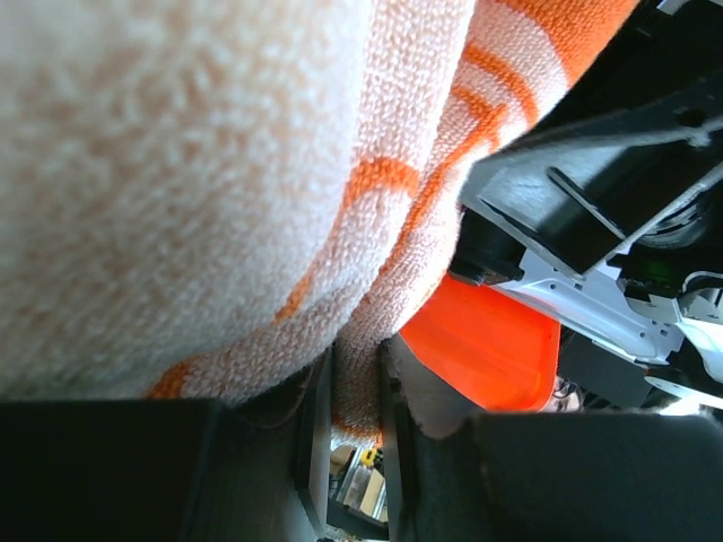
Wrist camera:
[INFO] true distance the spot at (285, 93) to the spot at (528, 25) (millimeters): 76
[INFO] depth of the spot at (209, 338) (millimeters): 85
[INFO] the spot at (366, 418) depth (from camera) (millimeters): 130
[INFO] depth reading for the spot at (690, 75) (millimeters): 151
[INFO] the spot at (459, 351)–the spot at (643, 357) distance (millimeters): 328
